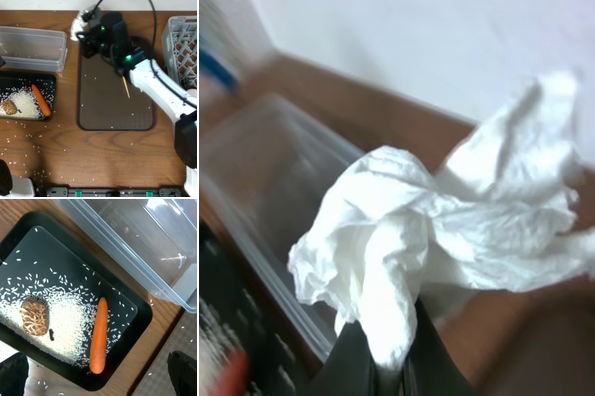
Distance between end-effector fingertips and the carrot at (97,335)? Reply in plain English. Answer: Looks like 22.7 cm.
